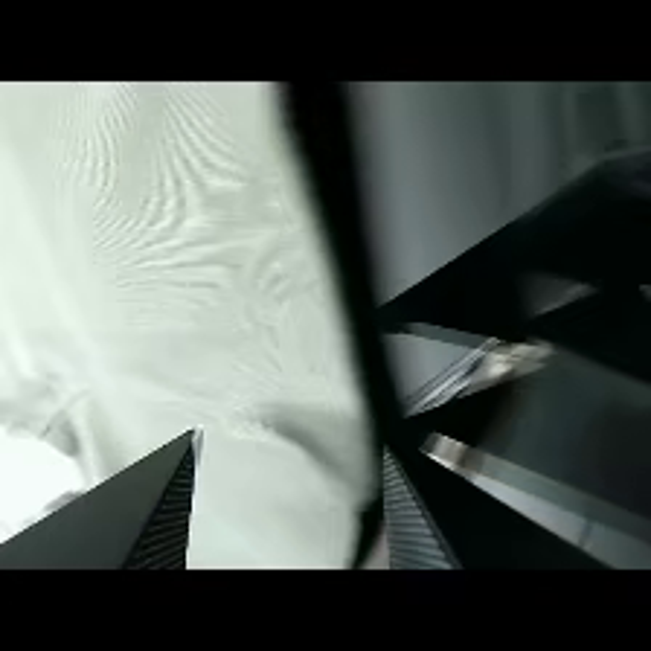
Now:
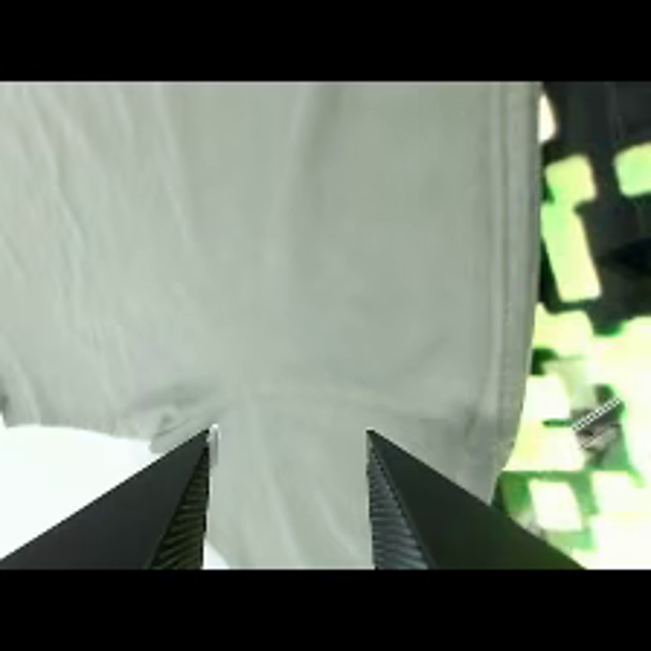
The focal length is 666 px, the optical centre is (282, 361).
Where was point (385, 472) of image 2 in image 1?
on the gripper
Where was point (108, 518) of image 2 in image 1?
on the gripper
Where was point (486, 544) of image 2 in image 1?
on the gripper
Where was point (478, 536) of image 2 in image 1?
on the gripper
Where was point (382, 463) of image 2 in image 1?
on the gripper
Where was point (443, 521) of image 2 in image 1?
on the gripper
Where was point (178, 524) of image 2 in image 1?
on the gripper
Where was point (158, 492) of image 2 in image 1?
on the gripper
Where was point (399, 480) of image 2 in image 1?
on the gripper
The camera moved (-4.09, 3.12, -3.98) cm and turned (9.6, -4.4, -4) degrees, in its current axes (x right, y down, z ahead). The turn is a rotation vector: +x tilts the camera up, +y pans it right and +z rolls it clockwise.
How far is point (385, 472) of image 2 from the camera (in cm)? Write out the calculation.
Same point in image 1: it moves with the camera, so can't triangulate
Depth by eye: about 17.3 cm
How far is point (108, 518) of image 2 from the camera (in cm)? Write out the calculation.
Same point in image 1: it moves with the camera, so can't triangulate
Depth by eye: about 14.0 cm
